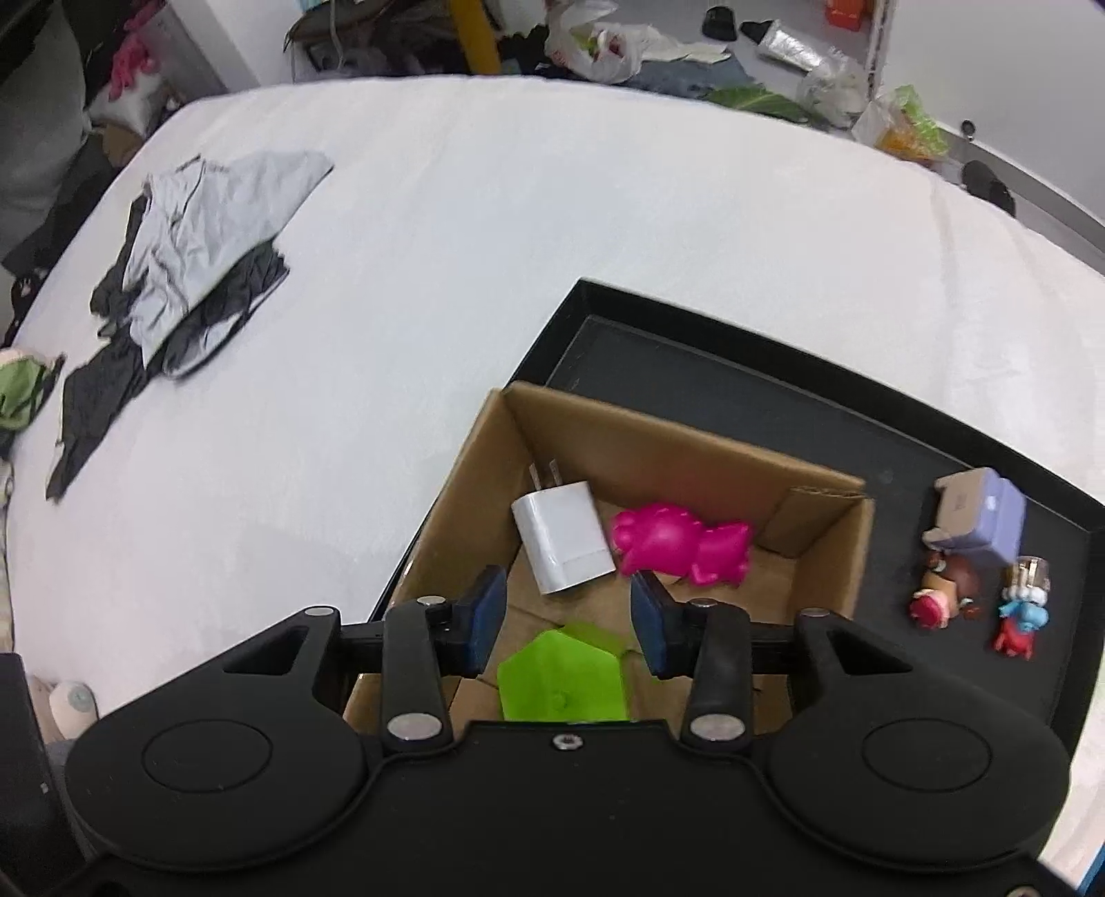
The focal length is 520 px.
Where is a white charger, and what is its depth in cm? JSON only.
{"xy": [558, 521], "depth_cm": 24.2}
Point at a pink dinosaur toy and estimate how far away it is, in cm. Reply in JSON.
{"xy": [669, 540], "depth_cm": 22.6}
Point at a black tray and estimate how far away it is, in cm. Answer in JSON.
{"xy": [650, 356], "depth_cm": 31.7}
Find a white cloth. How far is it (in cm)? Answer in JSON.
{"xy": [243, 493], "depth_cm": 33.5}
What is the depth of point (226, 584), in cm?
30.9
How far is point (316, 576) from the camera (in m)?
0.299
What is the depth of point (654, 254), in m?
0.347
